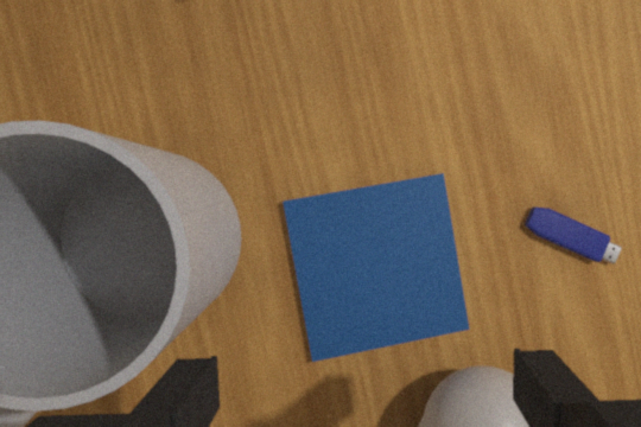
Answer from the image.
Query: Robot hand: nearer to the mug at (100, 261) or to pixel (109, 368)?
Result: Pixel (109, 368).
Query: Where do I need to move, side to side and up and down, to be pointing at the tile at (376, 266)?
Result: 4mm right and 12mm up.
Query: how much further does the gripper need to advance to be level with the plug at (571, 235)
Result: 79mm.
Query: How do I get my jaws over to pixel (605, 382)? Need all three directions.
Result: 104mm right, 42mm down and 80mm forward.
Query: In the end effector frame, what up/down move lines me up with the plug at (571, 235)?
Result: 23mm up.
